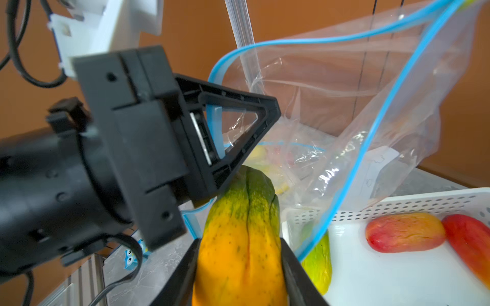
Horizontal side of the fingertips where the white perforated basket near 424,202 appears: right
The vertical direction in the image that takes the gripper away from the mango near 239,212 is down.
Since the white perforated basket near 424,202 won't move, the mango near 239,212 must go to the right in the image to meet it.
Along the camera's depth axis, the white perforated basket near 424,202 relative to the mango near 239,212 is farther.
